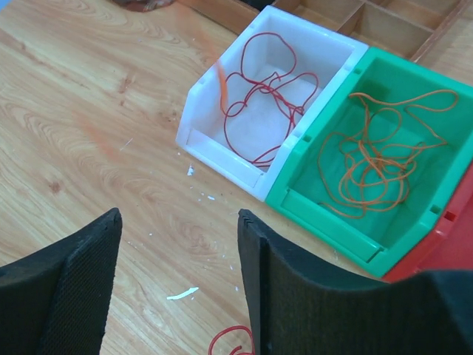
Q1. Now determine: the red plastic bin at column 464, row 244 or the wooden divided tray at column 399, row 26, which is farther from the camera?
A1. The wooden divided tray is more distant.

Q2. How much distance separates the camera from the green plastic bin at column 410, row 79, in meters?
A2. Estimated at 0.300 meters.

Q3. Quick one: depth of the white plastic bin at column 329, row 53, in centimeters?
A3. The depth is 33.6 centimeters.

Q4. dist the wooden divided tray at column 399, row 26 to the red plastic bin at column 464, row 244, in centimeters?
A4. 24.7 centimeters or so.

